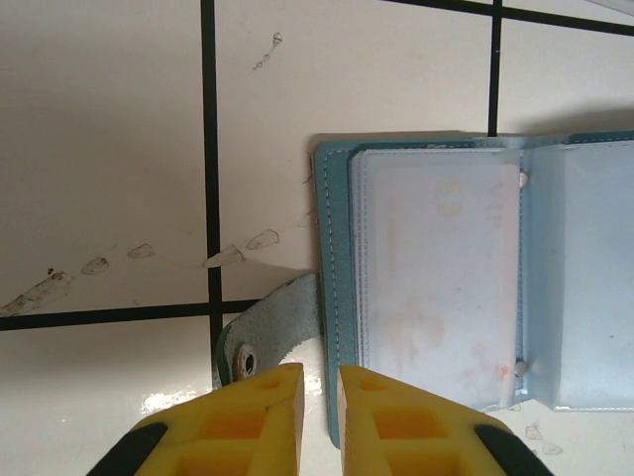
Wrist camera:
Is pixel (557, 133) at a shallower depth than pixel (170, 434)?
a) Yes
b) No
b)
depth of the card holder at pixel (436, 288)
a) 5.3 inches
b) 7.7 inches
c) 11.3 inches
d) 16.5 inches
a)
Compute the depth of pixel (245, 58) in camera coordinates.
a) 4.6 inches
b) 1.4 inches
c) 2.5 inches
a)
How much farther from the viewer is pixel (599, 165) than pixel (241, 394)?
a) 0.7 inches
b) 4.4 inches
c) 2.4 inches
d) 1.3 inches
c)
I need to know: is pixel (519, 88) nearer the camera than pixel (164, 452) is?
a) Yes
b) No
b)
Determine the distance from pixel (557, 133) to the card holder at pixel (436, 288).
a) 3.1 inches
b) 13.0 inches
c) 8.1 inches
d) 5.0 inches
a)
